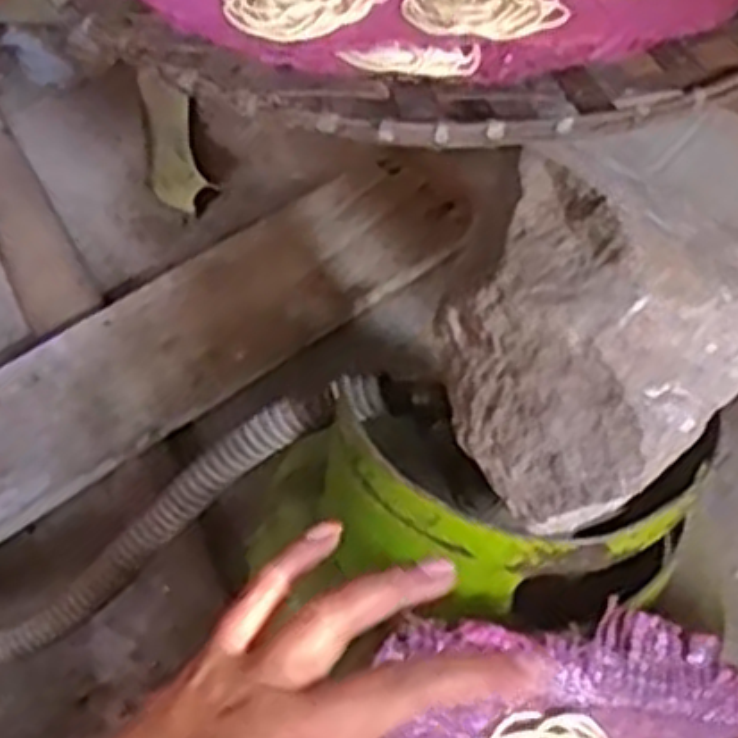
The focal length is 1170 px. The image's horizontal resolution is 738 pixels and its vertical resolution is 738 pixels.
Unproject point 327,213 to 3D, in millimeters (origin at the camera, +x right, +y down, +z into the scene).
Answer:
(-37, -138, 1036)

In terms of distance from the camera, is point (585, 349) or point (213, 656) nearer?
point (213, 656)

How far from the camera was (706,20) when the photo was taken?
549 mm

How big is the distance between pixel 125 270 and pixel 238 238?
0.366 feet

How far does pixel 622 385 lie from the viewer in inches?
17.21

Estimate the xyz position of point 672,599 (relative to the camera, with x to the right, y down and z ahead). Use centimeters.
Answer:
(15.1, 11.5, 59.9)

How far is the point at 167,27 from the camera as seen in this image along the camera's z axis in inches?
20.29

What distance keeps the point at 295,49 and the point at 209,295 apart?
18.27 inches

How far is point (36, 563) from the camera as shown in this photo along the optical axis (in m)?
0.822

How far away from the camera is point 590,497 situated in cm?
44.5

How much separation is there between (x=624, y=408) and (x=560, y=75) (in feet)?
0.532

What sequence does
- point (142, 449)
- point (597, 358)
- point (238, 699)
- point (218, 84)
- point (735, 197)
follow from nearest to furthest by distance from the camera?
point (238, 699)
point (597, 358)
point (218, 84)
point (735, 197)
point (142, 449)

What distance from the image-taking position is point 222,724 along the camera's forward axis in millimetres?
372

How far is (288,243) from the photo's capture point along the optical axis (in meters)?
1.007

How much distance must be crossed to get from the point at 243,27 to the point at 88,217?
582mm

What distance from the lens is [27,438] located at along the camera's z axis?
0.829 m

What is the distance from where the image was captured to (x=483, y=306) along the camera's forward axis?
1.576ft

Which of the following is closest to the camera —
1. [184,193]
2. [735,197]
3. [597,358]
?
[597,358]

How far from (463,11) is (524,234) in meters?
0.134

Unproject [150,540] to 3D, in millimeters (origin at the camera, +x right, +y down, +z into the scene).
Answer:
(-122, 96, 652)

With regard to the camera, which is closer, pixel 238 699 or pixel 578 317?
pixel 238 699

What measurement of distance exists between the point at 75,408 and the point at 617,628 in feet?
1.629

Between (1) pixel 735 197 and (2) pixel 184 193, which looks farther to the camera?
(2) pixel 184 193
